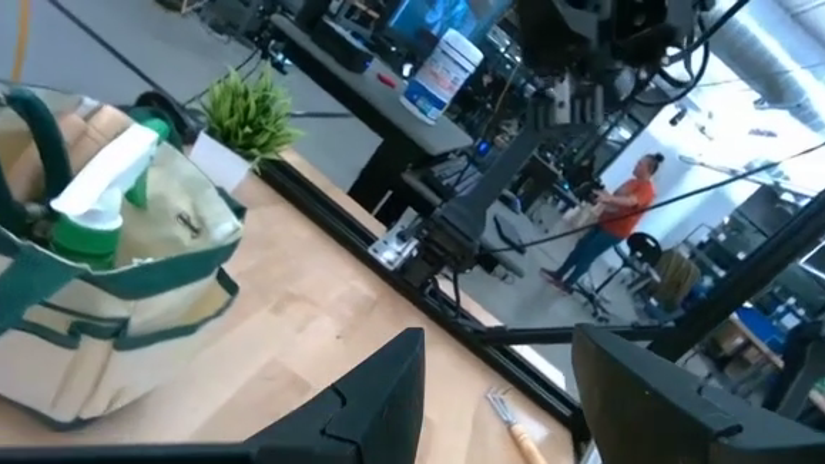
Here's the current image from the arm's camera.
Relative to the gripper, how far over to the left or right is the green spray bottle at column 91, row 199? Measure in mm. Return JSON. Positive means right.
Answer:
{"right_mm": -205}
How much more must the gripper move forward for its fingers to be level with the green spray bottle at column 91, row 199? Measure in mm. Return JSON.
Answer:
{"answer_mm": 145}
